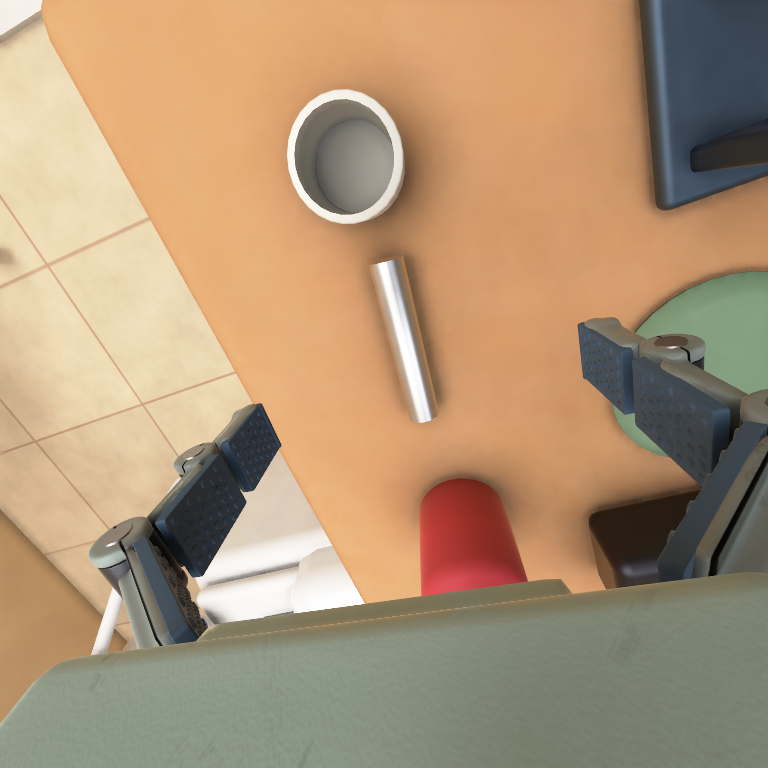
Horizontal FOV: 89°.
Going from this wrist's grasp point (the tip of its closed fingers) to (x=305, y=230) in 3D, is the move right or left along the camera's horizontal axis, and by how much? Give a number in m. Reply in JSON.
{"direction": "left", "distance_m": 0.058}

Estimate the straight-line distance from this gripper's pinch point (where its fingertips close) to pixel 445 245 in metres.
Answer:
0.096

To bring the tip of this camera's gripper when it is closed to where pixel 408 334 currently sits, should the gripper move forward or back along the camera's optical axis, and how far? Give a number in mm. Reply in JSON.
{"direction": "forward", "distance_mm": 51}

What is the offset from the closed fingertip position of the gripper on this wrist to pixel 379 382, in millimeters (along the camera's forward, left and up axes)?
(86, 16, 4)

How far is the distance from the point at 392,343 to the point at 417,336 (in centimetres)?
1.5

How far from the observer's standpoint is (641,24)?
17.0cm

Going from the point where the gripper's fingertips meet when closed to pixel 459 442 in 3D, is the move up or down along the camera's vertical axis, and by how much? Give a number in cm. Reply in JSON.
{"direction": "down", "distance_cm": 3.8}

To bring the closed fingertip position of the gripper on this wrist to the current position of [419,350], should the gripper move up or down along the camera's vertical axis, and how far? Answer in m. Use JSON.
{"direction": "up", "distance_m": 0.022}

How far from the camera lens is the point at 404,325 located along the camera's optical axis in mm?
218

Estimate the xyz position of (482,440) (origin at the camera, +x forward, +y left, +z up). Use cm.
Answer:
(26.9, -6.9, -3.9)

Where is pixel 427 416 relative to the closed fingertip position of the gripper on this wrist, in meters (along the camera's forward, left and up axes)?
(0.072, -0.014, -0.018)

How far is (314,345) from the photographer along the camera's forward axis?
24.8cm

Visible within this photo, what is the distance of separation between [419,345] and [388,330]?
20mm

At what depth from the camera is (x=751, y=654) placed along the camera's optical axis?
3.2cm

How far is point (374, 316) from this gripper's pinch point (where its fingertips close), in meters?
0.083

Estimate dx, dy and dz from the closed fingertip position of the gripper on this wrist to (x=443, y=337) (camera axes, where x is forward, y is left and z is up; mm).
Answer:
(70, -24, 32)

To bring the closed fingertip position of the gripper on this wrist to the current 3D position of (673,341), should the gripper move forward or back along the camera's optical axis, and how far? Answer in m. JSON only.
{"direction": "back", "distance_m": 0.055}

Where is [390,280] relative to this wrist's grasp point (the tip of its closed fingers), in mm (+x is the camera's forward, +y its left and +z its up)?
(39, 10, 59)

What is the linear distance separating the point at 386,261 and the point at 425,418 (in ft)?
0.320

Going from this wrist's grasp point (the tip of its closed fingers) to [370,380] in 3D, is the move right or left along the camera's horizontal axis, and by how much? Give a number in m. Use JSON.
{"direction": "left", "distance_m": 0.022}
